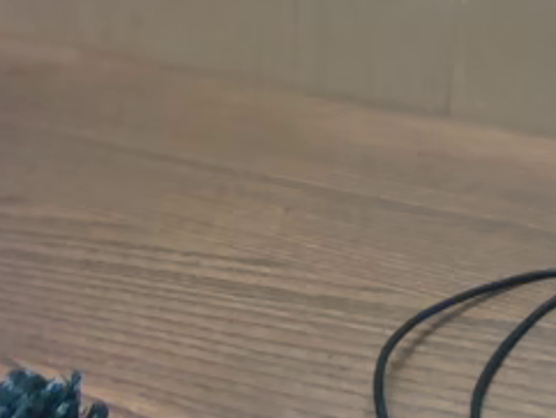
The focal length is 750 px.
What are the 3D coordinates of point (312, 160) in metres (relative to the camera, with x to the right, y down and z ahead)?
(0.027, -0.037, 0.576)

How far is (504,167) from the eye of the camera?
55.6 cm

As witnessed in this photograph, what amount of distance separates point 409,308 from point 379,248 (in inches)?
2.40

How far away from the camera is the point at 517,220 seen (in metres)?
0.489

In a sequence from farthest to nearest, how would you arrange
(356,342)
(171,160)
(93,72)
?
1. (93,72)
2. (171,160)
3. (356,342)

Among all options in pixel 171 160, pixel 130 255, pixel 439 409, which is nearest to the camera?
pixel 439 409

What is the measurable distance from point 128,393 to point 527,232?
0.259 metres

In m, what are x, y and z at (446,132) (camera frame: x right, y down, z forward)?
(0.140, -0.063, 0.614)

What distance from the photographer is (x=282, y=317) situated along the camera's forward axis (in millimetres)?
415

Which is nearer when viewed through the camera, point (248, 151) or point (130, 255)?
point (130, 255)

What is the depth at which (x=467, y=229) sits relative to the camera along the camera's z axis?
483 millimetres

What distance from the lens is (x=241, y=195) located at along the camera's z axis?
1.746ft

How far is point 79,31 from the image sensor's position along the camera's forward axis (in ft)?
2.602

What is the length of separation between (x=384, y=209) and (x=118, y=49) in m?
0.386

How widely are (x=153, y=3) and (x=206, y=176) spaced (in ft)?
0.846

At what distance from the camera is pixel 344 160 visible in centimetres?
57.5

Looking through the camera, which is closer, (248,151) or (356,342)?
(356,342)

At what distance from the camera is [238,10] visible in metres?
0.697

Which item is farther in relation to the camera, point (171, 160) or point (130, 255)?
point (171, 160)

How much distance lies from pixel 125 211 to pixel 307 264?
13.3cm

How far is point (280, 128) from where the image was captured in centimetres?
62.8

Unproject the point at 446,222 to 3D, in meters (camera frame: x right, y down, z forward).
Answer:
(0.111, 0.010, 0.489)

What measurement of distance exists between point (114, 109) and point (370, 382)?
1.256 feet
